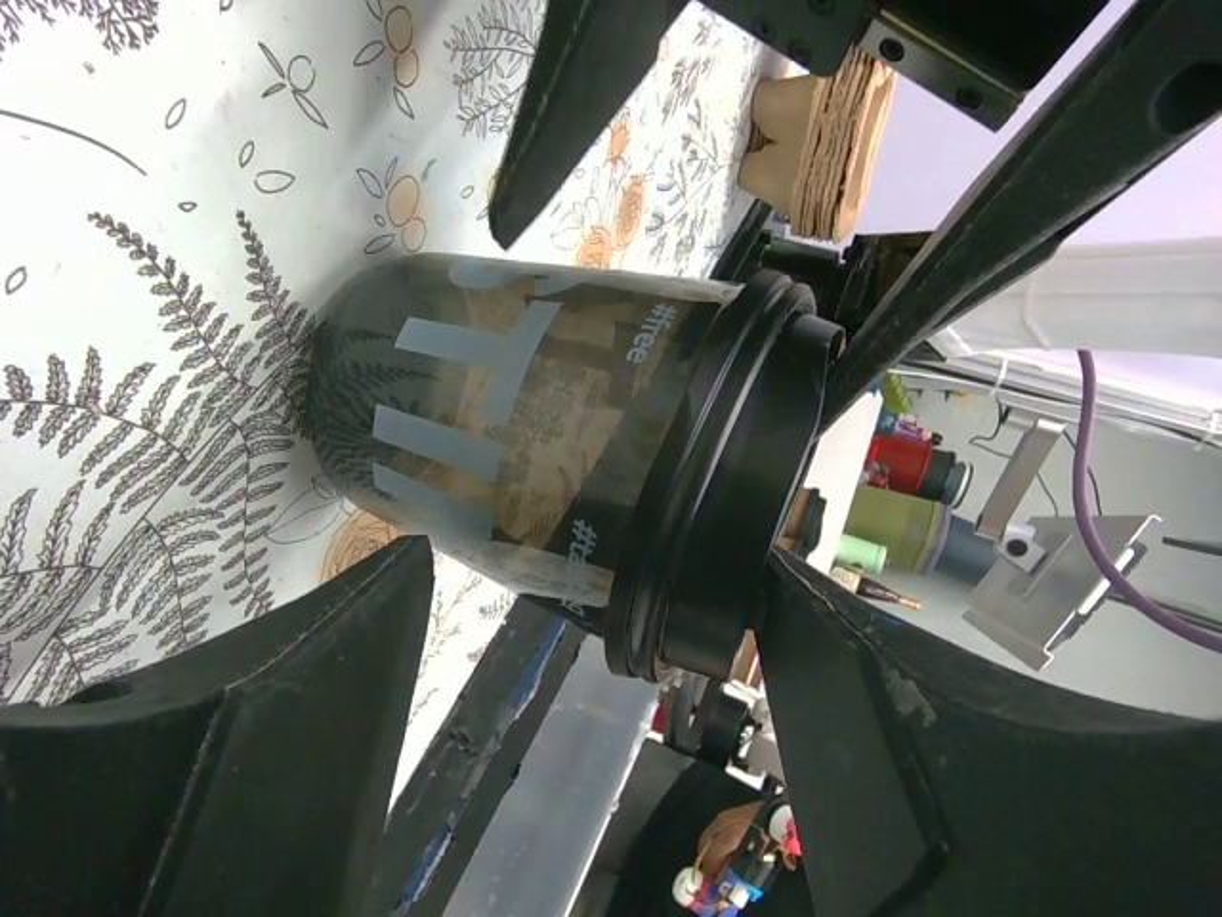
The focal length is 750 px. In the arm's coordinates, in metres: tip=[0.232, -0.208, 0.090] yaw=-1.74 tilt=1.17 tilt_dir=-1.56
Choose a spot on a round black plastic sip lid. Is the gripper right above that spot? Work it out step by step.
Round black plastic sip lid: at (722, 478)
Spot straight below the gripper: (398, 492)
Offset right in the picture ≈ 0.004 m
Offset up in the picture ≈ 0.026 m
Picture right, in the arm's axes = (cos(yaw), sin(yaw)) = (cos(-1.74), sin(-1.74)) = (-0.168, -0.986)
Picture up, in the arm's axes = (-sin(yaw), cos(yaw)) = (0.986, -0.168)
Move = offset right · picture right + offset up · picture up = 0.004 · (-0.168, -0.986) + 0.026 · (0.986, -0.168) = (0.025, -0.008) m
New position = tip + move = (0.232, -0.208) + (0.025, -0.008) = (0.257, -0.216) m
Distance to move = √(0.025² + (-0.008)²) = 0.026 m
Lined up (within 0.02 m)? 0.026 ≥ 0.02, so no
